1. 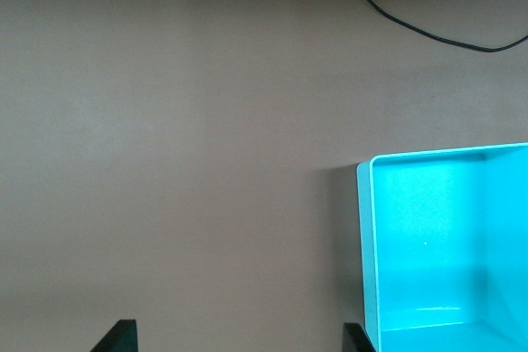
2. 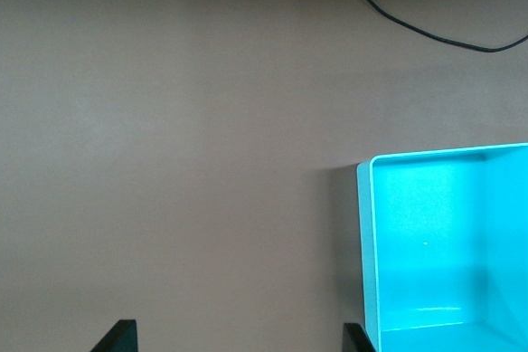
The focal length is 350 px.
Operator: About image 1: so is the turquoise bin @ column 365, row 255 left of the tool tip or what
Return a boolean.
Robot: False
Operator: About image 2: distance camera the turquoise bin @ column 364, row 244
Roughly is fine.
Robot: The camera is 57 centimeters from the turquoise bin @ column 364, row 244.
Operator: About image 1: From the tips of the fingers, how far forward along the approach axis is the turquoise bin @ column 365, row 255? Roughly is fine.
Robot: Roughly 39 centimeters ahead of the tips.
